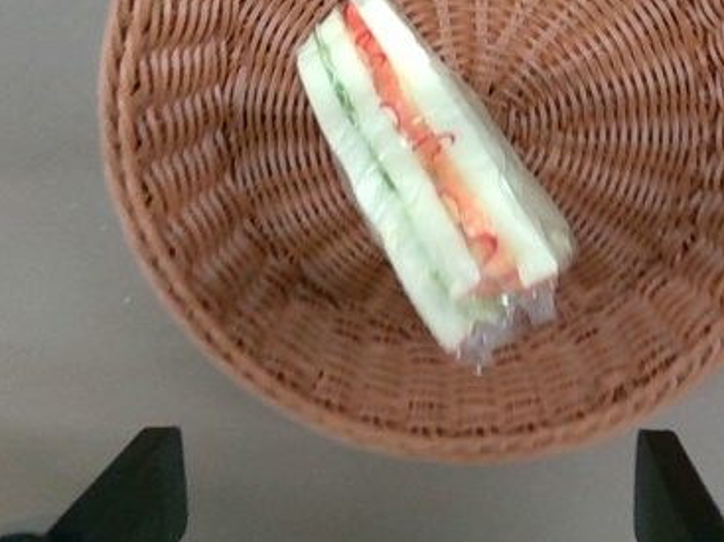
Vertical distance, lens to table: 35.4cm
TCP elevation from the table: 21.2cm
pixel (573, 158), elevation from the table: 1.8cm
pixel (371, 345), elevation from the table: 2.2cm
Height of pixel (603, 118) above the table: 1.8cm
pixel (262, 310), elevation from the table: 3.5cm
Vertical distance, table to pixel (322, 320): 2.1cm
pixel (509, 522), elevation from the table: 0.0cm
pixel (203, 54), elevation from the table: 2.7cm
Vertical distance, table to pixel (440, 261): 12.4cm
